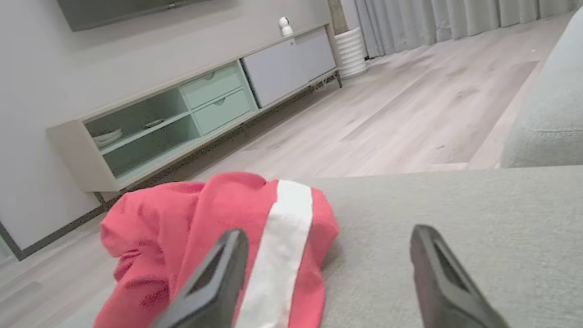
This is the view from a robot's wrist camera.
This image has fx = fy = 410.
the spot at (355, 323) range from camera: 26 cm
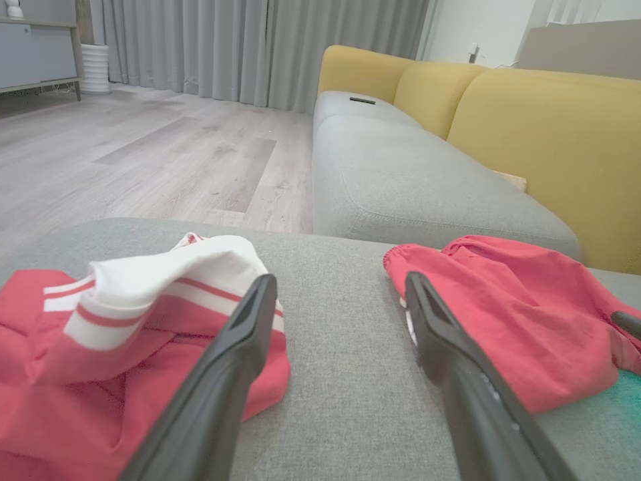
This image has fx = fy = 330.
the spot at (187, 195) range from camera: 134 cm
